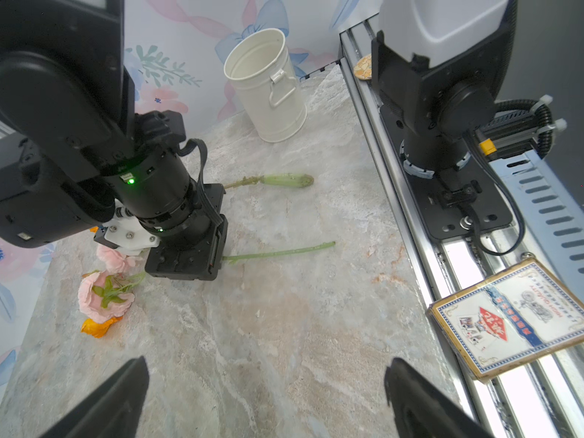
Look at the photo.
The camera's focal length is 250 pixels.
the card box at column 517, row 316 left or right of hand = Right.
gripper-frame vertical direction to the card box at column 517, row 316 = Down.
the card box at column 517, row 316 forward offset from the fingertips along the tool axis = 8.5 cm.
